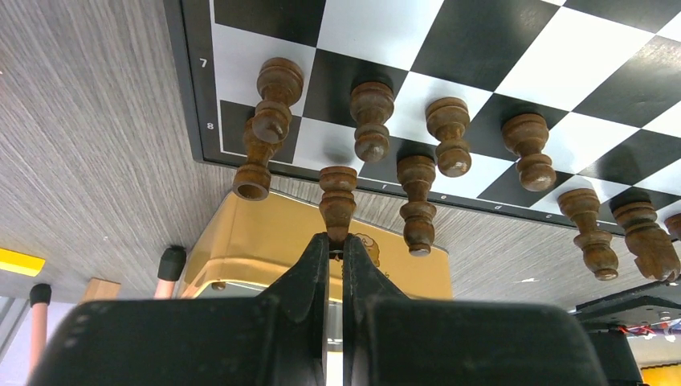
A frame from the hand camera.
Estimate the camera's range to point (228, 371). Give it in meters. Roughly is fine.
0.03 meters
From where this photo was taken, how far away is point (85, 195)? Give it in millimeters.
232 millimeters
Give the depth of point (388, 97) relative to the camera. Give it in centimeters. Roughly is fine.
12 centimeters
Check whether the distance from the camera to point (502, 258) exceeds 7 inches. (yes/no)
yes
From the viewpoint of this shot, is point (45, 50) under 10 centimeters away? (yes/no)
no
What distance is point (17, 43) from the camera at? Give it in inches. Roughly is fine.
5 inches
